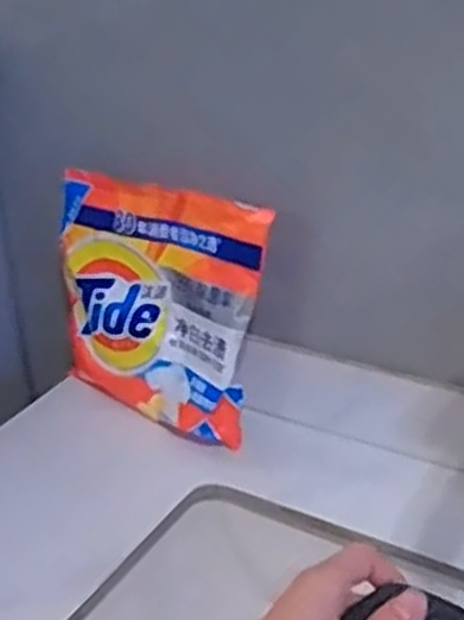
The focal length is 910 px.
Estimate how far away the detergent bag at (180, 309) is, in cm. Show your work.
Edges: (189, 191), (155, 422)
Real size ≈ 17.5 cm
Apparent size = √((189 - 155)² + (422 - 191)²) = 233 px
Depth = focal length × real size / apparent size = 910 × 17.5 / 233 = 68.3 cm
